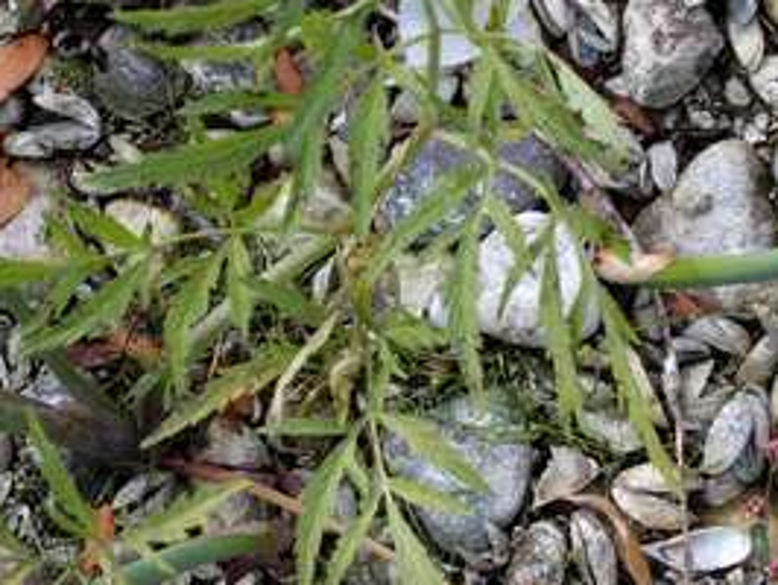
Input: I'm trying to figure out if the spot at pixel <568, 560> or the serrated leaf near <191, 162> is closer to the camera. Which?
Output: The serrated leaf near <191, 162>
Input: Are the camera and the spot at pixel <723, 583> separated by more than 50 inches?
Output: No
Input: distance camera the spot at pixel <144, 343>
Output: Around 31.6 inches
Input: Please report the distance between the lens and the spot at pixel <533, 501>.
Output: Around 30.3 inches
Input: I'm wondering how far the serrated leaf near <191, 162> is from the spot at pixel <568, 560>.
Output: Around 7.8 inches
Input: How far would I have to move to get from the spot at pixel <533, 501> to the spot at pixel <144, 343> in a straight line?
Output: Around 4.8 inches
